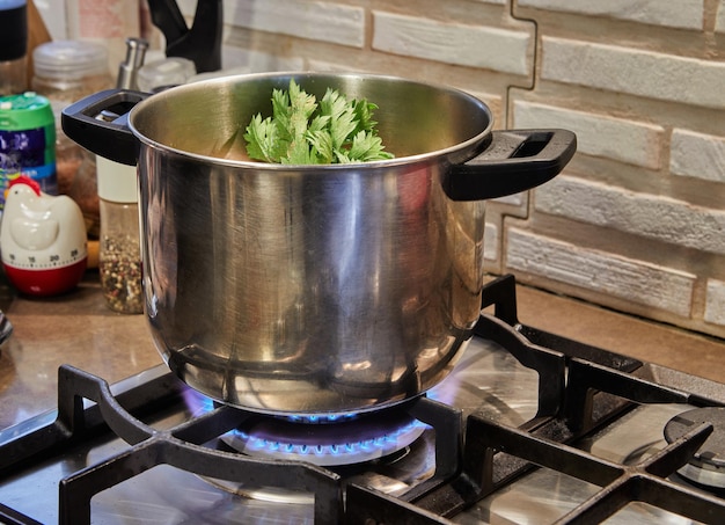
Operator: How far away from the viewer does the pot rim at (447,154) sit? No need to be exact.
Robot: 1.0 m.
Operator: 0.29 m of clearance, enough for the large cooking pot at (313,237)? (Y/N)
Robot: Y.
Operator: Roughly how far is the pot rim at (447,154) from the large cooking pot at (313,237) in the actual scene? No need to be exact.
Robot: 0.1 m.
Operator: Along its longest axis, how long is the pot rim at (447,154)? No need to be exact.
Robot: 0.2 m.
